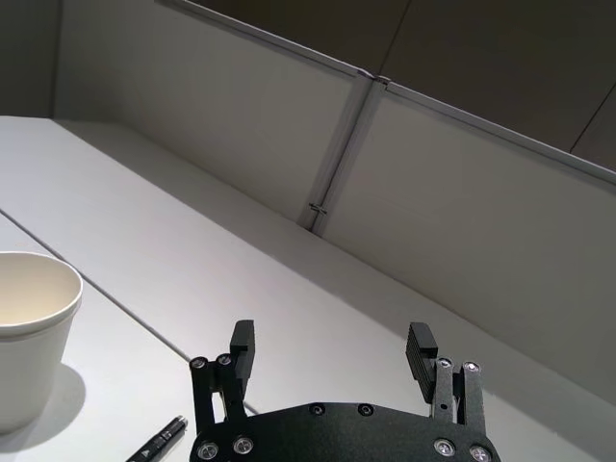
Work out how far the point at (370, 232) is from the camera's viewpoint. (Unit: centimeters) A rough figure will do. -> approx. 86 centimeters
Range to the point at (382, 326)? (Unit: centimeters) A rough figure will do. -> approx. 67 centimeters
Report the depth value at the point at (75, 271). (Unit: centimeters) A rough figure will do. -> approx. 31 centimeters
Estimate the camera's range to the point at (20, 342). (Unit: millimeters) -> approx. 258 millimeters
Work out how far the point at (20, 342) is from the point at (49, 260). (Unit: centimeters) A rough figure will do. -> approx. 8 centimeters
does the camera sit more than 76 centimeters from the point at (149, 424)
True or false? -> false
